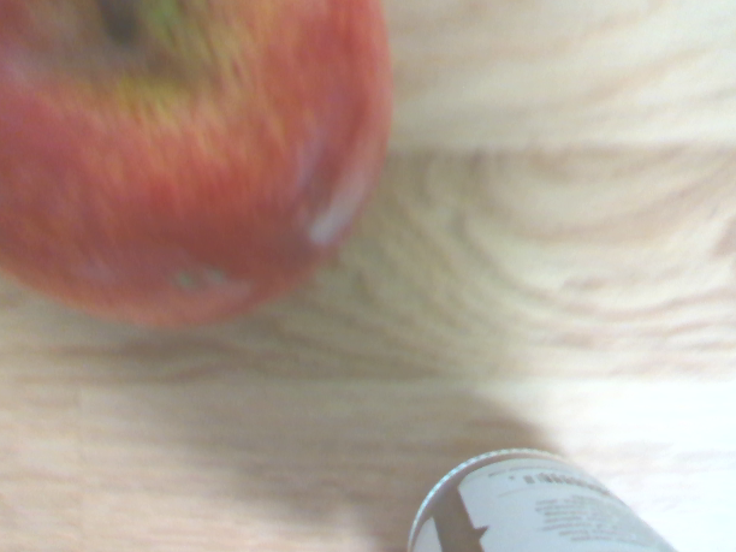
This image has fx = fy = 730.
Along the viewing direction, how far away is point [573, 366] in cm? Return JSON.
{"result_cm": 15.9}
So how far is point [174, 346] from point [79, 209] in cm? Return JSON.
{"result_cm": 6.7}
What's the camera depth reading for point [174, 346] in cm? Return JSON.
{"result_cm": 15.8}
